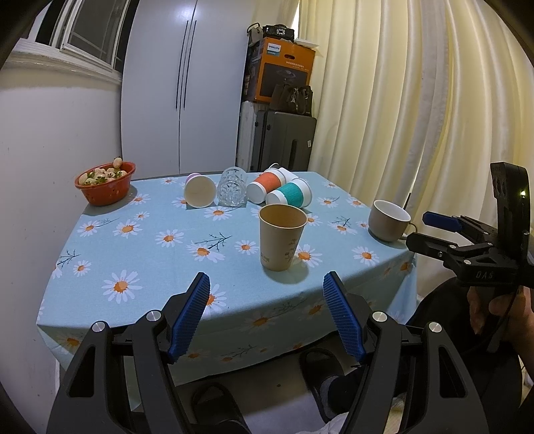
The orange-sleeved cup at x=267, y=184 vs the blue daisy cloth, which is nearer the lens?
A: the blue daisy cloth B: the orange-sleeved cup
A
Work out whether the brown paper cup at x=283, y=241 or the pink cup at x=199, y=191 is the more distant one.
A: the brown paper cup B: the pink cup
B
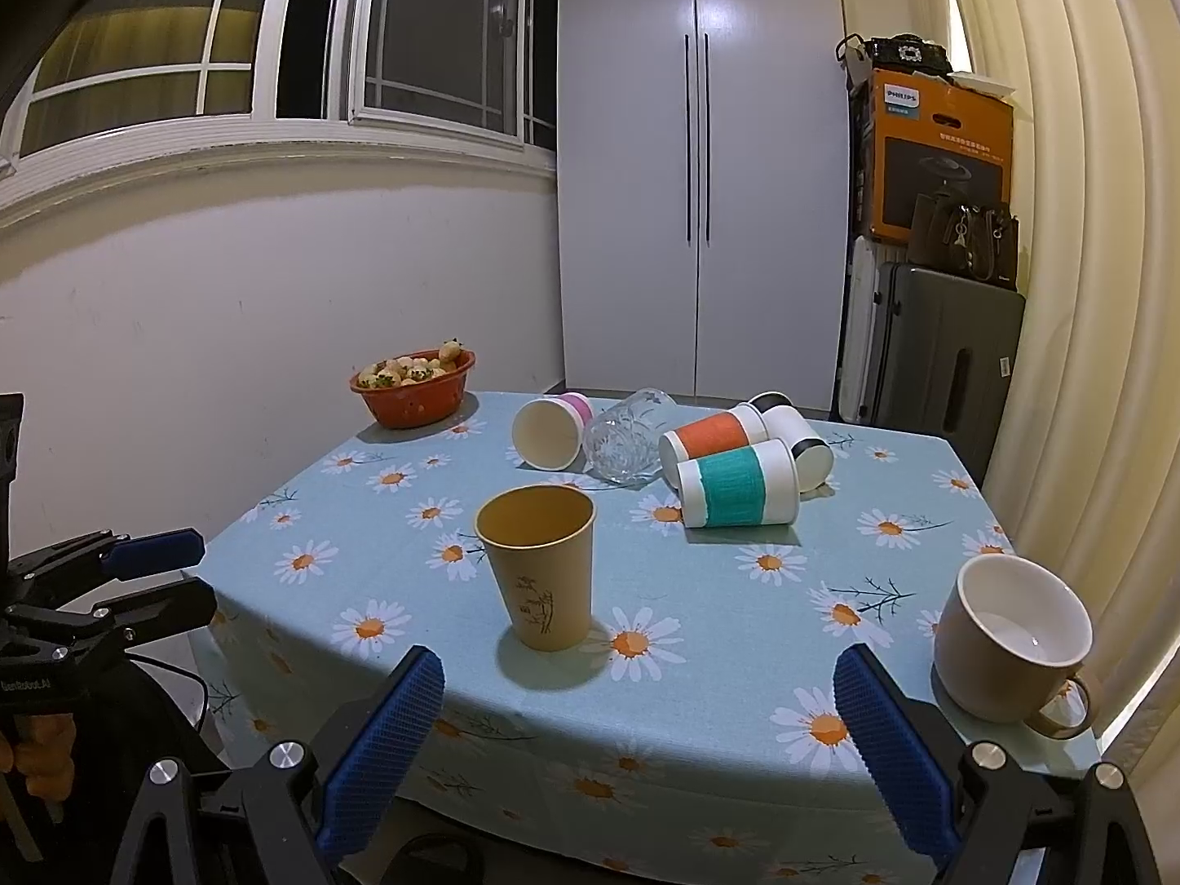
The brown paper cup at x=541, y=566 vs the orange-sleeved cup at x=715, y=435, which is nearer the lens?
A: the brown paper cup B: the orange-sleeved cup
A
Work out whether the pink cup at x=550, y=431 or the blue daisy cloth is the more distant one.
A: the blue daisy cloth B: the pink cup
B
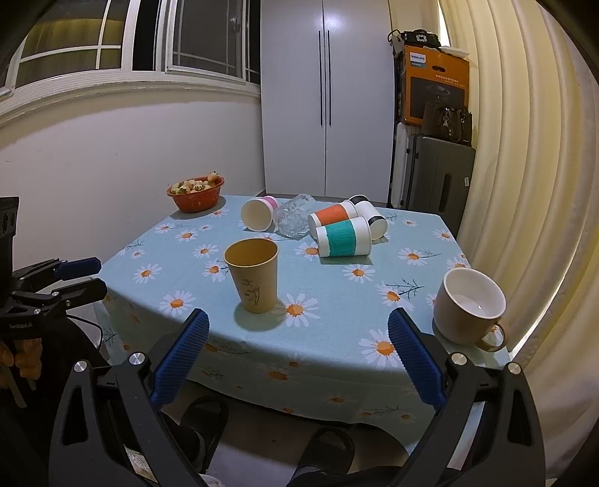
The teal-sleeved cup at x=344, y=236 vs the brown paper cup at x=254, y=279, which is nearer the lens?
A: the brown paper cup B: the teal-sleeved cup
A
